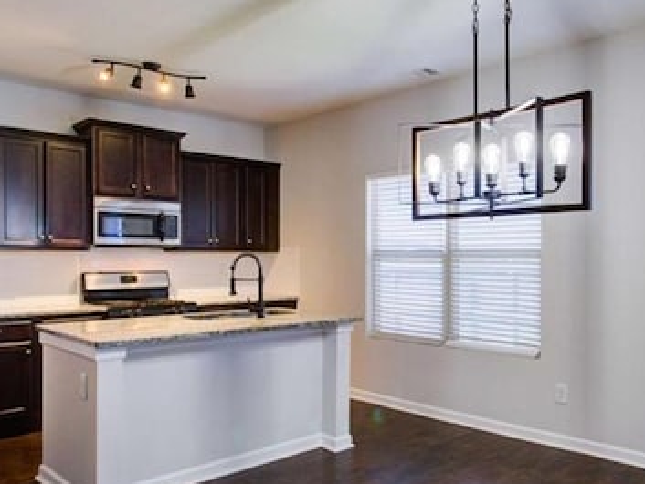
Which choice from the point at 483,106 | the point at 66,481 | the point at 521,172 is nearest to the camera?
the point at 521,172

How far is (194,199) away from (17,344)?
2049 millimetres

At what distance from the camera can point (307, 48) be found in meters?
4.47

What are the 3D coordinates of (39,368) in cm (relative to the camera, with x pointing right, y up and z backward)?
(-210, -97, -506)

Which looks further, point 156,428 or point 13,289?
point 13,289

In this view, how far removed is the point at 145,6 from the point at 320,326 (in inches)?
84.0

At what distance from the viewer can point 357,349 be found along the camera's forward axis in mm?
5847

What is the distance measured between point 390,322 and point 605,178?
2.34 m

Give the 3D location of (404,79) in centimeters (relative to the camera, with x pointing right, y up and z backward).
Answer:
(67, 128, -511)

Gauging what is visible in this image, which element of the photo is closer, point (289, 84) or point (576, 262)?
point (576, 262)

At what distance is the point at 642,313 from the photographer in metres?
3.72

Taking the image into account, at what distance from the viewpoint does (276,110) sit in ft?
20.7

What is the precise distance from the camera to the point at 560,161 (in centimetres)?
238

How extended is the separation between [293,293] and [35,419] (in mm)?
2600

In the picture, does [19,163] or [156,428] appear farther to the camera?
[19,163]

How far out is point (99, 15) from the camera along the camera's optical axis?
4.05 metres

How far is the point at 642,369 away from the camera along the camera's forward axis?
3.69 metres

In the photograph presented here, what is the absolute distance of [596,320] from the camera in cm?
397

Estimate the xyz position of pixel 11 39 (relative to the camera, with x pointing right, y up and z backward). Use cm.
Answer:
(-197, 129, -456)

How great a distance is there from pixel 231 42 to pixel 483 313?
2.62 metres

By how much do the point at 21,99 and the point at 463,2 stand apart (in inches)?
149

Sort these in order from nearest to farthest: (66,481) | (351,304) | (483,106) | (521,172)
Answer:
1. (521,172)
2. (66,481)
3. (483,106)
4. (351,304)

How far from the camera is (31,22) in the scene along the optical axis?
4.22 meters
